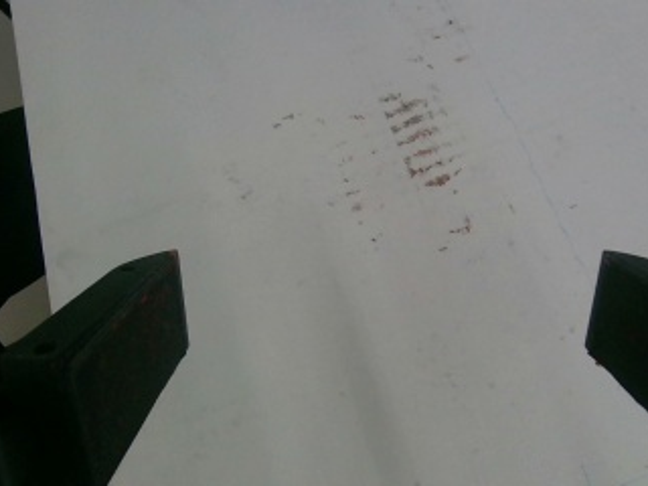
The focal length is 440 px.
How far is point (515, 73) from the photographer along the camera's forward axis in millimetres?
295

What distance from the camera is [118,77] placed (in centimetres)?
29.8

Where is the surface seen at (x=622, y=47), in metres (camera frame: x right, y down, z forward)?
(0.212, -0.139, 0.300)

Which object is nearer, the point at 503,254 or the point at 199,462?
the point at 199,462

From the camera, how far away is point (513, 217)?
0.867 feet

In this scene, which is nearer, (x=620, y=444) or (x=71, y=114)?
(x=620, y=444)

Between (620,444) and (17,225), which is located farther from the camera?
(17,225)

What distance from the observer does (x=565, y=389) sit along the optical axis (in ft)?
0.768

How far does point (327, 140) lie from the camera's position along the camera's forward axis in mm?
281

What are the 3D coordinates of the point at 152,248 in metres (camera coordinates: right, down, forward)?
(-0.100, 0.003, 0.263)

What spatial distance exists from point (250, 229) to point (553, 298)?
0.182 meters

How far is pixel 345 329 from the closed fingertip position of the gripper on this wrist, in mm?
141

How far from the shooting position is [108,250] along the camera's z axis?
0.263 metres

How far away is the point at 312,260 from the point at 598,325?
0.181m

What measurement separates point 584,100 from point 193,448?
1.057 feet

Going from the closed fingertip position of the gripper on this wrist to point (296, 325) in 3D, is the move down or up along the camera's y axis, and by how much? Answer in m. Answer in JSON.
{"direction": "down", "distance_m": 0.039}

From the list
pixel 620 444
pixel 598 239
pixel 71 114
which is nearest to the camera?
pixel 620 444

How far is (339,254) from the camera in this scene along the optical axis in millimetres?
259

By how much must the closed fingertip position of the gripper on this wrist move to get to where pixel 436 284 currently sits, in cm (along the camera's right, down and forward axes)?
(5.1, 1.8, 14.1)

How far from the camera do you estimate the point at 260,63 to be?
300 millimetres

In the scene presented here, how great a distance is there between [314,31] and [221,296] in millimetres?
193

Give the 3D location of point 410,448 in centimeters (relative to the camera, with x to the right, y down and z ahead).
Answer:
(4.5, 10.7, 22.7)

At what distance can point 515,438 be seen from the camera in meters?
0.227

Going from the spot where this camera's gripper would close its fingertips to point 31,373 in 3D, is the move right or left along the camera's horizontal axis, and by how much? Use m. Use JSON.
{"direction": "left", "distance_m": 0.052}

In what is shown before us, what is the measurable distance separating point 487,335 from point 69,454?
0.223 m

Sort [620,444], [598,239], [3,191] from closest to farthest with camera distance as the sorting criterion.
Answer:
[620,444]
[598,239]
[3,191]

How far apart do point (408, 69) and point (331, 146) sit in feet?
0.260
